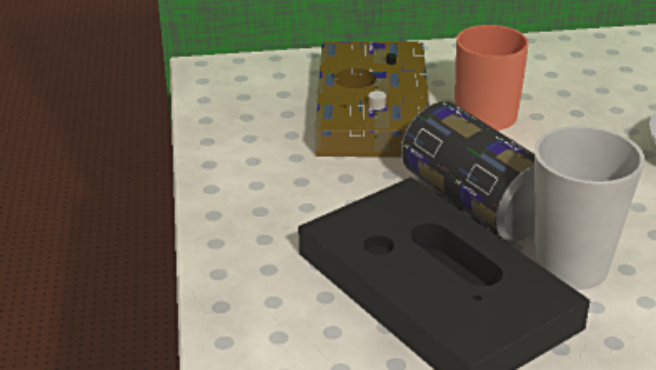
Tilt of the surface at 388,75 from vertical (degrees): 90 degrees
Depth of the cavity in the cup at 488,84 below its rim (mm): 73 millimeters
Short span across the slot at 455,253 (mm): 30 millimeters
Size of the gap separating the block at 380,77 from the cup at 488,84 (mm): 24 millimeters
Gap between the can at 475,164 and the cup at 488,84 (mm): 50 millimeters
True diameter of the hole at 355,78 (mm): 39 millimeters
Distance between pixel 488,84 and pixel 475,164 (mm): 141 millimeters
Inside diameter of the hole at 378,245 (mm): 23 millimeters
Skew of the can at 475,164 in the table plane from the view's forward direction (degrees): 35 degrees
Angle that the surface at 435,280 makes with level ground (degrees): 0 degrees
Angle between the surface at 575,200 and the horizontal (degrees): 83 degrees
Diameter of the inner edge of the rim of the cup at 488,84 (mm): 58 millimeters
